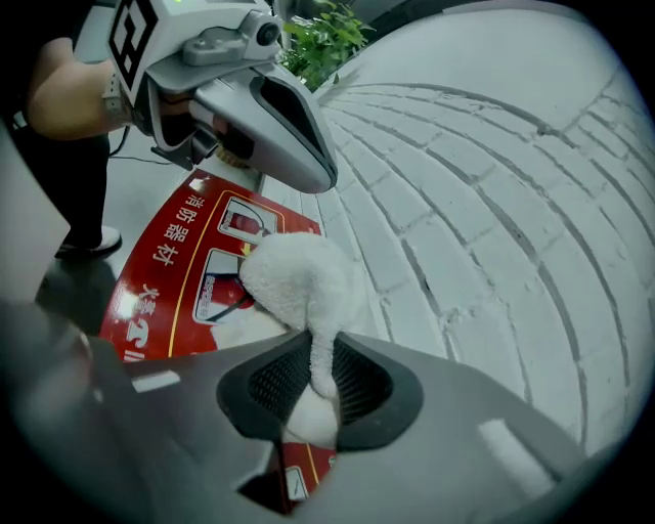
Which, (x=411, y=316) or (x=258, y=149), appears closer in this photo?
(x=258, y=149)

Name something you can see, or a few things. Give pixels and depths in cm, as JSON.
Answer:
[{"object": "white fluffy cloth", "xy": [297, 281], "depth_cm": 11.0}]

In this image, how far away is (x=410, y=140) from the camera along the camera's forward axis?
23.5 cm

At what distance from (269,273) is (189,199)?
0.11m

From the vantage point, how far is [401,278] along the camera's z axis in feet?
0.61

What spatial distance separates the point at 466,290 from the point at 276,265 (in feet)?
0.62

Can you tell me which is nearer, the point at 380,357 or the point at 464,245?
the point at 380,357

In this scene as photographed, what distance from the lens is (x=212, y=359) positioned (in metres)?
0.05

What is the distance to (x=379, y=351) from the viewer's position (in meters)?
0.07

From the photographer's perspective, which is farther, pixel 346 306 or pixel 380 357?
pixel 346 306

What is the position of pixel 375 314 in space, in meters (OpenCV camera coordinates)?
(0.068, 0.078, 0.197)

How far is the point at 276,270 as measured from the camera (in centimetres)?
11.0

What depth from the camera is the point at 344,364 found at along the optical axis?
84mm

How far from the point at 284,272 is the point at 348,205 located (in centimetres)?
24.5

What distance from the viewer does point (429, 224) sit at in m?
0.18

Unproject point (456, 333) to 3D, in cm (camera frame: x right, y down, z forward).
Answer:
(13.6, 7.8, 12.2)

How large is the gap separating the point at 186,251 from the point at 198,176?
106 mm

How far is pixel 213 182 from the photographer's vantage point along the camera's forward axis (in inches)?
5.73
